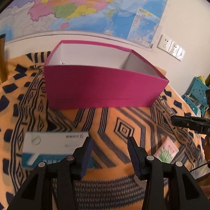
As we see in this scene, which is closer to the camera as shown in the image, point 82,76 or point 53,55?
point 82,76

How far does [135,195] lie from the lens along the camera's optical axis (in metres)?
0.104

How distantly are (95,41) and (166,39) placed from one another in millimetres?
377

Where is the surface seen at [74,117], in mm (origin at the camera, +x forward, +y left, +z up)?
(202, 64, -25)

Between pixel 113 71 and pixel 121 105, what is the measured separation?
104 mm

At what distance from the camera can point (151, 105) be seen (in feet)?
0.951

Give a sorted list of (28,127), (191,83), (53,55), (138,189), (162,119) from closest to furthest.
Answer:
(138,189), (28,127), (53,55), (162,119), (191,83)

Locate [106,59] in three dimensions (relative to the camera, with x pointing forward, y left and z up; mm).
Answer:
(385, -3, 191)

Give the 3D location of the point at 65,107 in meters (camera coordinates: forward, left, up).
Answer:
(0.208, 0.086, -0.005)

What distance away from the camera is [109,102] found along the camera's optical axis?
0.232 meters

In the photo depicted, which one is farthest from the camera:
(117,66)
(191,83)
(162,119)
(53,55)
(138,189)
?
(191,83)

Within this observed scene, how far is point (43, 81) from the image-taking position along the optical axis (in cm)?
26.0

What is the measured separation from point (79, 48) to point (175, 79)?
26.85 inches

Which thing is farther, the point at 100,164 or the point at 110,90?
the point at 110,90

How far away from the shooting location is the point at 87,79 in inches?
6.77

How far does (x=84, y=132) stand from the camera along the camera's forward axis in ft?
0.532

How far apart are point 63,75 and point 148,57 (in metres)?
0.468

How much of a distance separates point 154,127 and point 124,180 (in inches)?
6.29

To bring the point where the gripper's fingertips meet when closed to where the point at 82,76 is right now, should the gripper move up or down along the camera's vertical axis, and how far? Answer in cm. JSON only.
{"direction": "up", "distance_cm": 9.6}

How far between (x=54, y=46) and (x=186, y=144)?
0.573m

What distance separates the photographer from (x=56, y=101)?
187 mm

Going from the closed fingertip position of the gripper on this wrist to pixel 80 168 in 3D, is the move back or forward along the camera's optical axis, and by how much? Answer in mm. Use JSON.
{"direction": "back", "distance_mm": 62}

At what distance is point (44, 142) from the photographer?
127 mm

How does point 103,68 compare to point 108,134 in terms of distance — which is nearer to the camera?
point 103,68

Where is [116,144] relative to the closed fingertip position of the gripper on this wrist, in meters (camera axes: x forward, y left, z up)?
(0.050, -0.015, -0.028)

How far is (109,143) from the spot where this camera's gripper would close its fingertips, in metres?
0.055

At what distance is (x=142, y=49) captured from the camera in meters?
0.416
